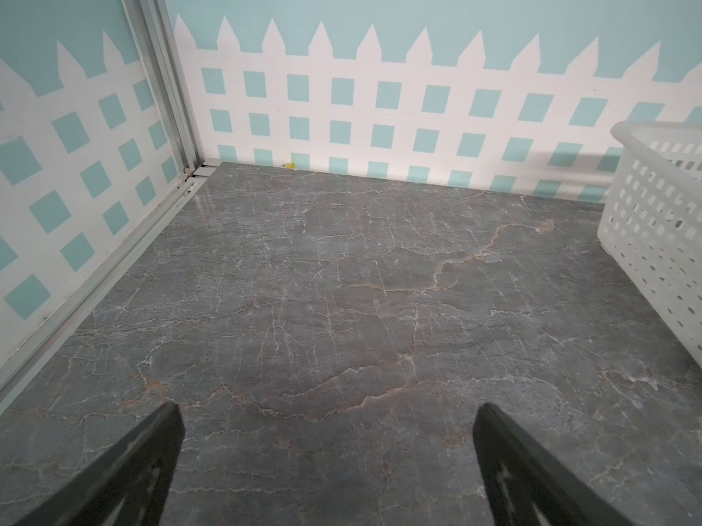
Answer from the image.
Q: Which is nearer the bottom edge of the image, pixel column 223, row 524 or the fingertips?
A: pixel column 223, row 524
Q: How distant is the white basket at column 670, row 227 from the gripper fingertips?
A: about 30.7 cm
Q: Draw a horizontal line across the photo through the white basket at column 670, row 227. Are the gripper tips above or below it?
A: below
